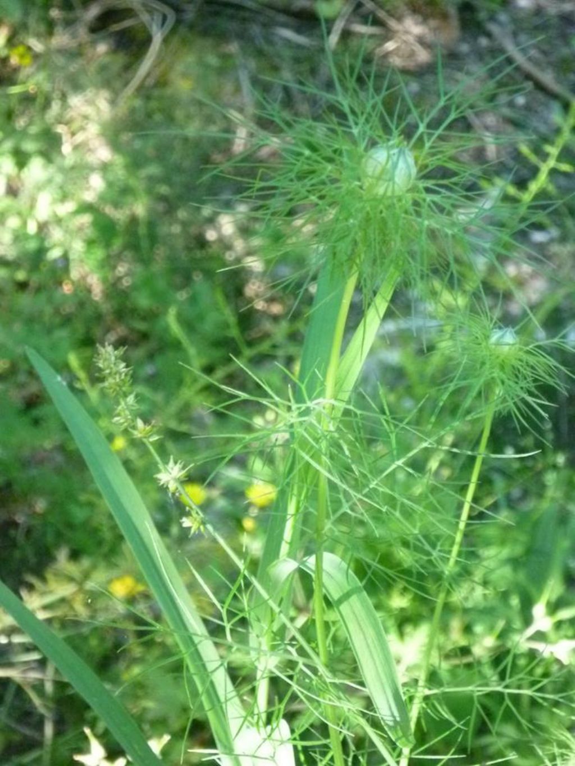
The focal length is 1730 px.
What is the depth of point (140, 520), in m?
0.489
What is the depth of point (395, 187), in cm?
42.6
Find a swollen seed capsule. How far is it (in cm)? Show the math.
Position in the image: (388, 170)
Opposite edges: (365, 186), (411, 155)
Apparent size = √((411 - 365)² + (186 - 155)²) = 55 px
Physical size ≈ 1.4 cm
Distance from the camera = focal length · physical size / apparent size = 1730 · 1.4 / 55 = 44.0 cm
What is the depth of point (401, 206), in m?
0.429
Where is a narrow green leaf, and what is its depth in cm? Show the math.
Position in the image: (360, 638)
Opposite edges: (314, 557), (413, 739)
Apparent size = √((413 - 314)² + (739 - 557)²) = 207 px
Physical size ≈ 5.4 cm
Distance from the camera = focal length · physical size / apparent size = 1730 · 5.4 / 207 = 45.1 cm
